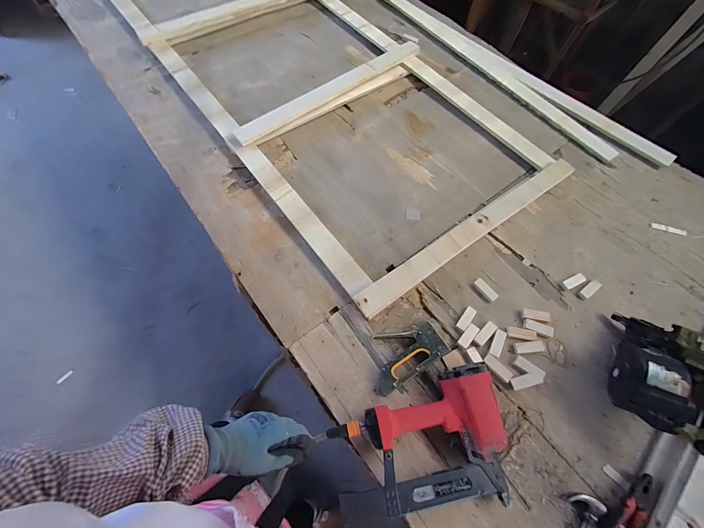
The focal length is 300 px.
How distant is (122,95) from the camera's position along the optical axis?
985 millimetres

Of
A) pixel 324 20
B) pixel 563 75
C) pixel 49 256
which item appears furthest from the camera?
pixel 563 75

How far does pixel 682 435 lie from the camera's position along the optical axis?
563 mm

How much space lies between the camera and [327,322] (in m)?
0.702

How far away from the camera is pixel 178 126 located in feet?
3.066

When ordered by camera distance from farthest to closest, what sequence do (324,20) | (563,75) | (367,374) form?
(563,75), (324,20), (367,374)

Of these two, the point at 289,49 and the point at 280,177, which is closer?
the point at 280,177

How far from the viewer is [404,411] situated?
2.044 ft

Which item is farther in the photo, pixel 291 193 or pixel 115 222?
pixel 115 222

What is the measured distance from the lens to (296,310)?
0.709 meters

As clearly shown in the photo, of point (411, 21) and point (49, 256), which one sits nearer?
point (411, 21)

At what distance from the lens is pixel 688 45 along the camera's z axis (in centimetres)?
122.0

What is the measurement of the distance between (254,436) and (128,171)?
171.1 cm

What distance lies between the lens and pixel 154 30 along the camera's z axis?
1071 millimetres

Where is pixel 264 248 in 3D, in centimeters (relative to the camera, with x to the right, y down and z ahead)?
(-22.6, -4.1, 77.8)

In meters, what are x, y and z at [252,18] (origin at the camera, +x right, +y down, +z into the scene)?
(-0.390, -0.963, 1.183)

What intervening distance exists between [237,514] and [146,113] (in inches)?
44.71

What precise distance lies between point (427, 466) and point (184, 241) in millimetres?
1354

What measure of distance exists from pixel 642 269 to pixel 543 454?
56.0cm

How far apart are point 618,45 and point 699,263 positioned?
1285 mm

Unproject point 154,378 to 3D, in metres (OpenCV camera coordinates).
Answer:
(-0.805, 0.466, 1.231)

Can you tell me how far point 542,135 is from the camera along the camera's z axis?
98.0cm

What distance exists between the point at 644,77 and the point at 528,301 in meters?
1.455
